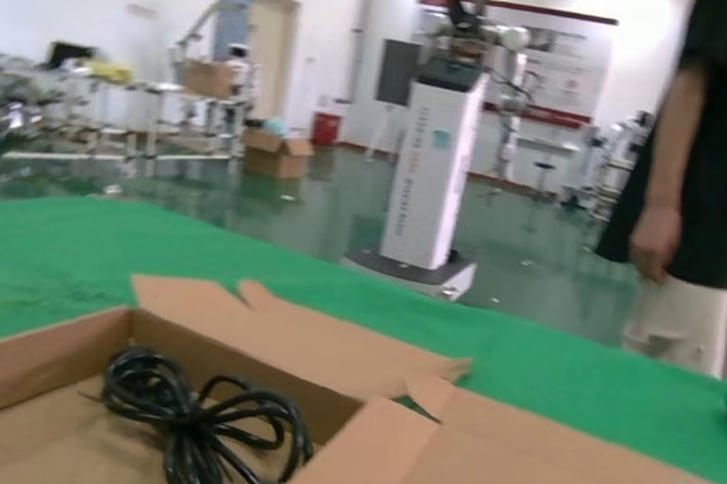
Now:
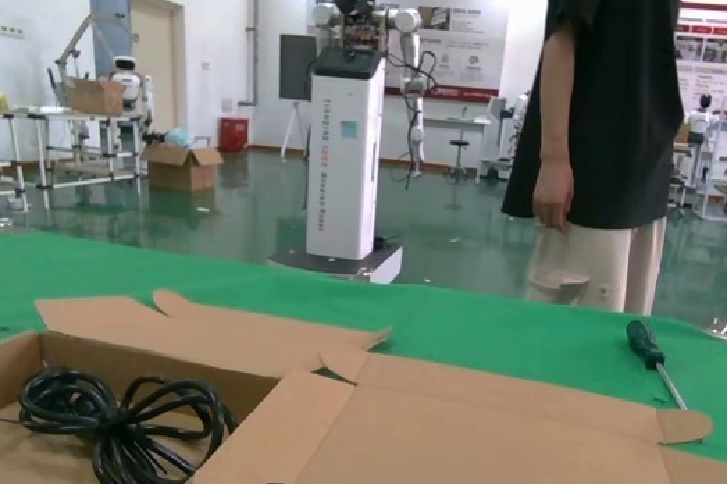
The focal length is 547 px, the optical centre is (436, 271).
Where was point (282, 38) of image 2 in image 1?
[387, 43]
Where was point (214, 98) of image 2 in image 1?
[314, 92]
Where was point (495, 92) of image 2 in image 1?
[588, 119]
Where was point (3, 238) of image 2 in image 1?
[109, 204]
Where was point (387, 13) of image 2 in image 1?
[496, 29]
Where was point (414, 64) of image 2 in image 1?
[515, 83]
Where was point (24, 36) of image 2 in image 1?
[156, 17]
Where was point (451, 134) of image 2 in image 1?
[537, 155]
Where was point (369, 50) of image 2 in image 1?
[471, 64]
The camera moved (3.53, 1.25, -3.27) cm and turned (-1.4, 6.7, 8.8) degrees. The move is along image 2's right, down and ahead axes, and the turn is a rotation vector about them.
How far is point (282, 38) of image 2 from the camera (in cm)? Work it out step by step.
Same point in image 1: (387, 43)
Lens distortion: small
Corrected for the turn = (387, 43) rotated by (1.4, -6.7, -8.8) degrees = (284, 38)
Shift in x = 284 - 282 = 2 px, too small to triangulate
Estimated depth ~ 628.4 cm
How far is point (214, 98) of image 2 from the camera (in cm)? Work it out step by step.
Same point in image 1: (314, 92)
Lens distortion: small
Corrected for the turn = (314, 92) rotated by (1.4, -6.7, -8.8) degrees = (215, 97)
Shift in x = 215 - 214 = 1 px, too small to triangulate
Estimated depth ~ 669.9 cm
